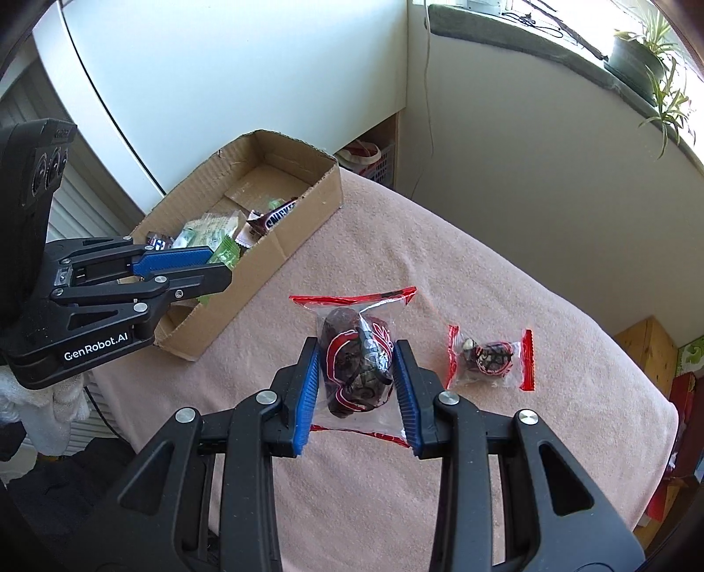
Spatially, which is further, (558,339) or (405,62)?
(405,62)

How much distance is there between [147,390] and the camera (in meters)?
0.218

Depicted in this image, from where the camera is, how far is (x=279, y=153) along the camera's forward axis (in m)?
0.323

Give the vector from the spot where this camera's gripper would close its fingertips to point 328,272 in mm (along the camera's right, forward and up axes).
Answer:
(-26, 140, 42)

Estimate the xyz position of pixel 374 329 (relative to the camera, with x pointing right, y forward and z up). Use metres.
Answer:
(0.008, 0.102, -0.020)

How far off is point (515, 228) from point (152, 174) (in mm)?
803

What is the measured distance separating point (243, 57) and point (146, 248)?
31.4cm

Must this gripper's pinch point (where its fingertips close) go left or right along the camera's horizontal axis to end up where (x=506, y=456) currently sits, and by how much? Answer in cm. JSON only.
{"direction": "right", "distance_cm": 4.5}

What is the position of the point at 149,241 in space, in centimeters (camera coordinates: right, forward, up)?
(-25.2, 26.3, 4.5)

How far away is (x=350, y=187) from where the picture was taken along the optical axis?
0.318 metres

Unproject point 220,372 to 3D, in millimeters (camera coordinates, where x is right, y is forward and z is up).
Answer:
(-128, 227, -91)

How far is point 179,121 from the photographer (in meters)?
0.258

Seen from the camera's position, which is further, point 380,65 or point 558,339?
point 380,65

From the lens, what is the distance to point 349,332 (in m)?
0.099

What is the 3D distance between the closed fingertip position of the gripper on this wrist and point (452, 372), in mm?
116

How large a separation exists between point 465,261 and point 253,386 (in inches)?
9.43

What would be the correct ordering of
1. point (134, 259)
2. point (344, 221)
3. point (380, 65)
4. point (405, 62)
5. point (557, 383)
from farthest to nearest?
point (405, 62) > point (380, 65) > point (344, 221) > point (557, 383) > point (134, 259)

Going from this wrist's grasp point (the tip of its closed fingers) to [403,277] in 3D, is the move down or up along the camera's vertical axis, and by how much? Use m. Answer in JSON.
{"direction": "up", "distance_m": 0.037}

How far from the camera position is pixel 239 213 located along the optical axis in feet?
0.881

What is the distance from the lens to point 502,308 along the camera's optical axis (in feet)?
0.776

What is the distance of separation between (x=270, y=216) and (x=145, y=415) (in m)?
0.266

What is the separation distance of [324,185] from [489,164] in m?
0.511

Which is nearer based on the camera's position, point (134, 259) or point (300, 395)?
point (300, 395)

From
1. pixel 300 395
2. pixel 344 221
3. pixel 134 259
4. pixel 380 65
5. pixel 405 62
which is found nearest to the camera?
pixel 300 395

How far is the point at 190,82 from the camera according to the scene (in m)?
0.231

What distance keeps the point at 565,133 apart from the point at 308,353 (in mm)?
612

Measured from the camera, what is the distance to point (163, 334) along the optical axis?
0.216 metres
